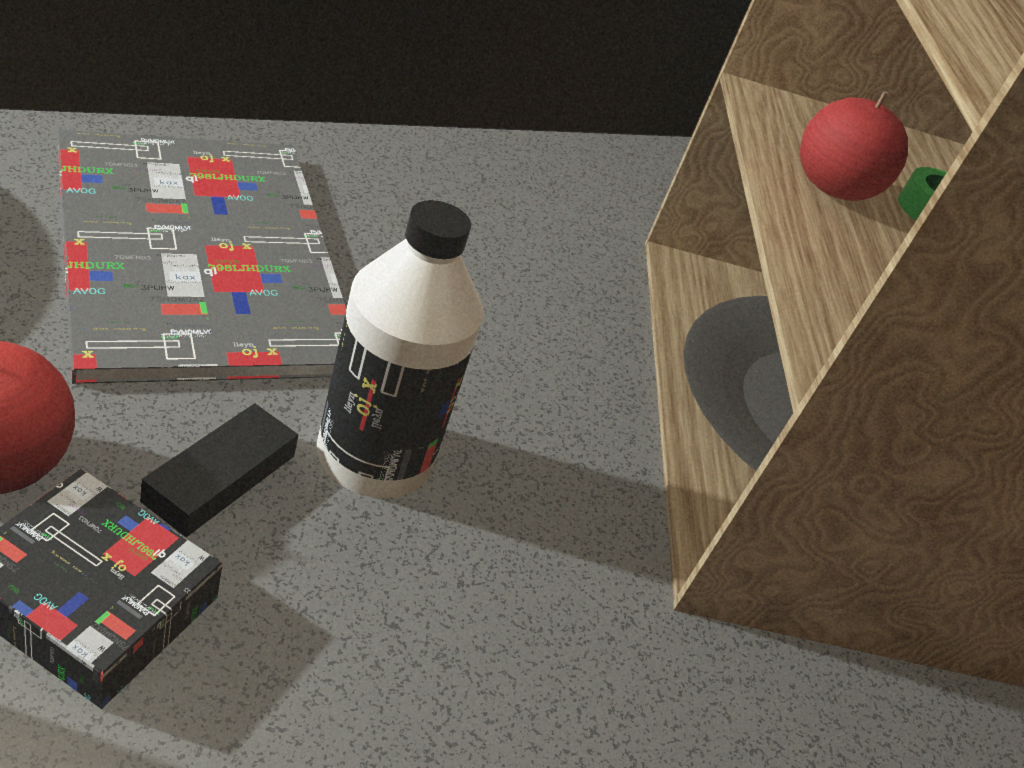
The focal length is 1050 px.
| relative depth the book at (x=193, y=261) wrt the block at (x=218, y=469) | 12.5 cm. |
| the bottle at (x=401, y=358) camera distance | 51.9 cm. |
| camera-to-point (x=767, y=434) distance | 71.0 cm. |
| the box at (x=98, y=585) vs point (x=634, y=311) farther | Point (x=634, y=311). |
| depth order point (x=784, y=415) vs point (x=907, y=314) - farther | Point (x=784, y=415). |
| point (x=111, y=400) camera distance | 58.6 cm. |
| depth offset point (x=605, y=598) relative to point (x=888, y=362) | 11.8 cm. |
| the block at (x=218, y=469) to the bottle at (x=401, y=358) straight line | 11.8 cm. |
